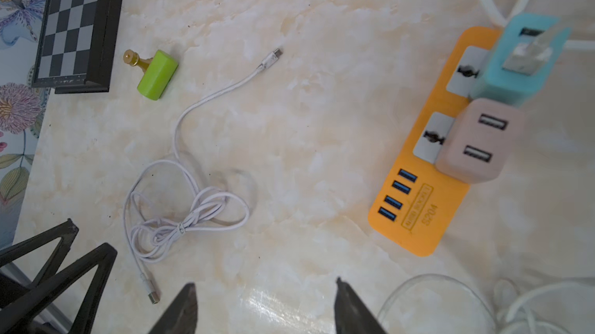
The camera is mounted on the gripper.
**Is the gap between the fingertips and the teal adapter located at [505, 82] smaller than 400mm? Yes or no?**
yes

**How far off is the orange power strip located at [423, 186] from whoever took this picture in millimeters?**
193

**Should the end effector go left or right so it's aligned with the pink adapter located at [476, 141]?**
right

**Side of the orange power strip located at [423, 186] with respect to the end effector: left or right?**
right

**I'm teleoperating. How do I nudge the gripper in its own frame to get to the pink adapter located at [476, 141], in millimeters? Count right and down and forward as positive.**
(119, -26, 74)

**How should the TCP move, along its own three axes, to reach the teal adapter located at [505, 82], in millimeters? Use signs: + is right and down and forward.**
(134, -55, 86)

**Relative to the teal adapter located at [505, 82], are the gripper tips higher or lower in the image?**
lower

